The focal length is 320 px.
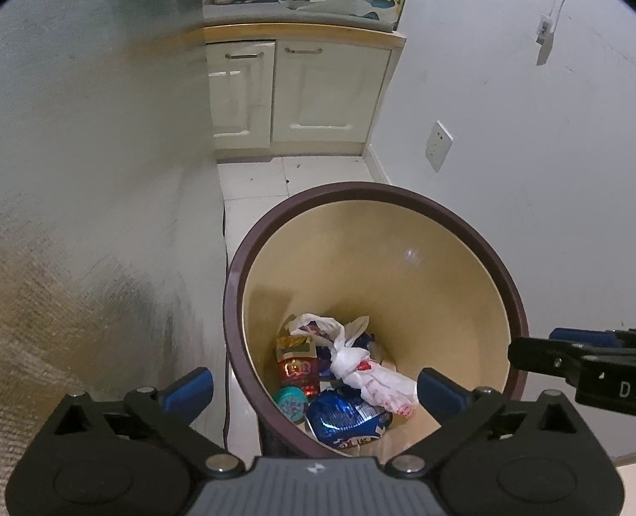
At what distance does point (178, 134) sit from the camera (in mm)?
434

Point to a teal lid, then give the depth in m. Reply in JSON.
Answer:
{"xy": [290, 406], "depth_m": 0.358}

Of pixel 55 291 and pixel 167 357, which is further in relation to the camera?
pixel 167 357

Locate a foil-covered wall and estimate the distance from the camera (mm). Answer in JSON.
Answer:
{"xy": [83, 201], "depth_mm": 169}

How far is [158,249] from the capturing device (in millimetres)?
333

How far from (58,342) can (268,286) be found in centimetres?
18.2

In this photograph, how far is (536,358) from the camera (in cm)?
12.1

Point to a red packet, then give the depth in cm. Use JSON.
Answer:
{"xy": [299, 370], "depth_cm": 38.5}

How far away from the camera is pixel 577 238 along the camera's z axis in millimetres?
364

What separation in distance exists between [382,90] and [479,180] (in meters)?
0.53

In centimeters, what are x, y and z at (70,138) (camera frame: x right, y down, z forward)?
(-15.7, -8.3, 14.6)

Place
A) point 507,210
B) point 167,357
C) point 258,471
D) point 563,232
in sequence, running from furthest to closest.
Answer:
1. point 507,210
2. point 563,232
3. point 167,357
4. point 258,471

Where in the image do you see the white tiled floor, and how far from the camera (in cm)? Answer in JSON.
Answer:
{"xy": [274, 175], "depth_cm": 105.0}

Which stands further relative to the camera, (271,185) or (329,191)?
(271,185)

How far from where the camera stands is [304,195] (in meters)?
0.27

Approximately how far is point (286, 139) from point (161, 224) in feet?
2.60

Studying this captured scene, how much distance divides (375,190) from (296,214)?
0.08 m

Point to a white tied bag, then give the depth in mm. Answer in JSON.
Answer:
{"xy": [371, 370], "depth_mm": 376}

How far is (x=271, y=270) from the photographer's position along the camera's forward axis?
0.887ft

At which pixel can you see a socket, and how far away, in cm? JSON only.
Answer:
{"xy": [438, 146], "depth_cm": 71.3}

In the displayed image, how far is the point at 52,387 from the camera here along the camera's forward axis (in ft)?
0.36

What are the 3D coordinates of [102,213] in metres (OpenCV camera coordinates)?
(-0.163, -0.039, 0.198)

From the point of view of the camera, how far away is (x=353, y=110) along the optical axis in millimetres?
991
